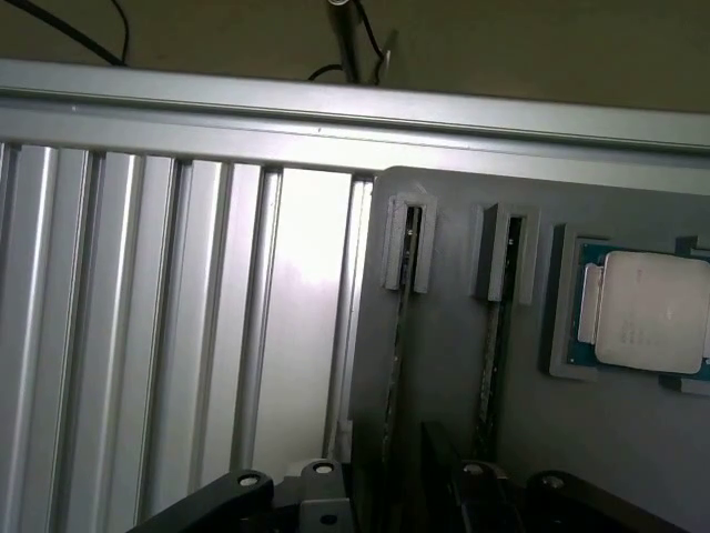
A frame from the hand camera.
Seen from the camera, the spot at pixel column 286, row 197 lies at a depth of 7.4 inches.
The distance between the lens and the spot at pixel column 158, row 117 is 7.6 inches.
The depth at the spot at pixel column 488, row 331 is 6.9 inches.
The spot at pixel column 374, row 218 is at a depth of 7.1 inches.
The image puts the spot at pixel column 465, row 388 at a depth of 6.9 inches.
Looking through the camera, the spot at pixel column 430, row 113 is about 7.3 inches away.
